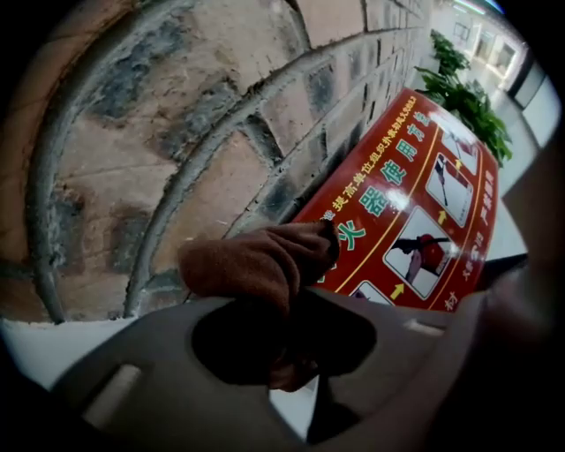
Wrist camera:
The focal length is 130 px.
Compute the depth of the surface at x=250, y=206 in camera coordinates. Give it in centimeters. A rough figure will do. 11 cm
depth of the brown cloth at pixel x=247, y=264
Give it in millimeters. 82 mm
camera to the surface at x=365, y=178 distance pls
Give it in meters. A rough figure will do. 0.10 m
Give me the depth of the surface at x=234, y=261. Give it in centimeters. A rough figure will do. 8 cm
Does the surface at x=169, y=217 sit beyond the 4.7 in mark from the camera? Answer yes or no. no
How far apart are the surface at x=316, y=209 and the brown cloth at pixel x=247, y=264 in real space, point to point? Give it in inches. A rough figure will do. 3 in
